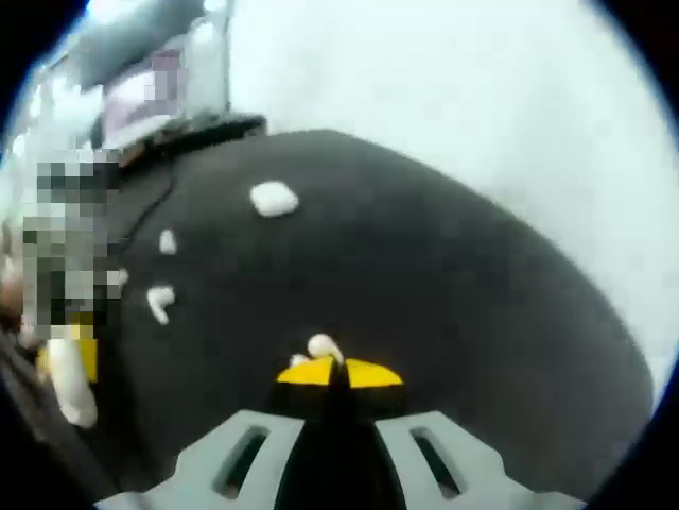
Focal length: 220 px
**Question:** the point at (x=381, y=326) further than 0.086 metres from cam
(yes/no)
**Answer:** Yes.

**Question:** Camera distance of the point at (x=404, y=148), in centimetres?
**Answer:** 47.1 centimetres.

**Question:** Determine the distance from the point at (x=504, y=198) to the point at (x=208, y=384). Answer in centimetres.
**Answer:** 46.7 centimetres.

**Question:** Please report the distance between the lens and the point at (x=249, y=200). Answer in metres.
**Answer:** 0.263 metres.

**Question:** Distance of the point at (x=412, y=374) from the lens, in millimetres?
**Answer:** 118 millimetres.

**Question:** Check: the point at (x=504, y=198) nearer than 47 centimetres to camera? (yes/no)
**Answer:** Yes.

